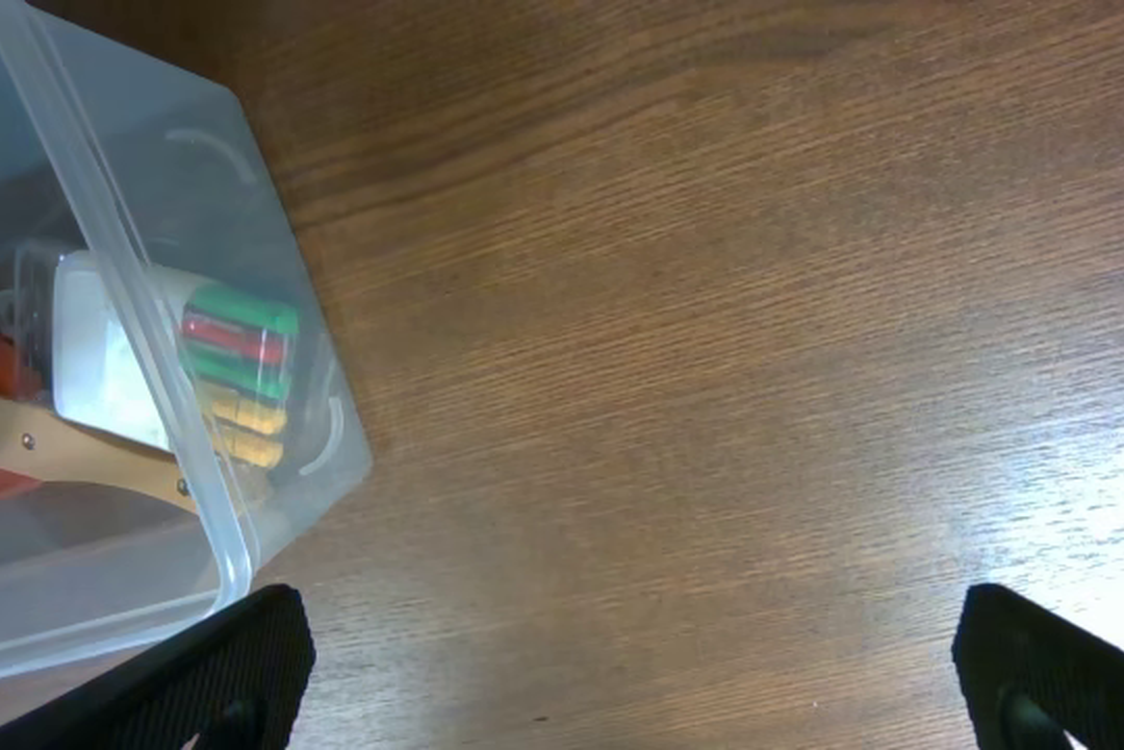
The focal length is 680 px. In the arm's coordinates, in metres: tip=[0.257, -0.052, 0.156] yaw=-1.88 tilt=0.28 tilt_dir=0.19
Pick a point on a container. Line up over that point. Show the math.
Container: pixel (173, 436)
Where the gripper would land: (685, 384)
Gap right in the image ≈ -0.131 m
Gap up in the image ≈ 0.002 m
Image right, in the arm's axes = (cos(yaw), sin(yaw)) = (cos(-1.88), sin(-1.88)) = (-0.304, -0.953)
Image up, in the arm's axes = (-sin(yaw), cos(yaw)) = (0.953, -0.304)
Move = gap right × image right + gap up × image up = -0.131 × (-0.304, -0.953) + 0.002 × (0.953, -0.304) = (0.042, 0.124) m
Target = tip + move = (0.257, -0.052) + (0.042, 0.124) = (0.299, 0.072) m
Length of the move = √(0.042² + 0.124²) = 0.131 m
Lined up to begin with (within 0.02 m)? 0.131 ≥ 0.02, so no
